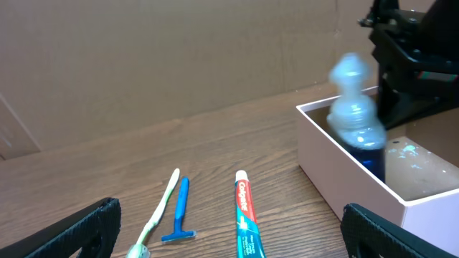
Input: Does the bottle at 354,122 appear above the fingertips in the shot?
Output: yes
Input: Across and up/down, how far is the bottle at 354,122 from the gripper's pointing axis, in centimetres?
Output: right 13.8 centimetres, down 3.4 centimetres
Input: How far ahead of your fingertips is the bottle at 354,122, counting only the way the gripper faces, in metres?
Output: roughly 0.163 metres
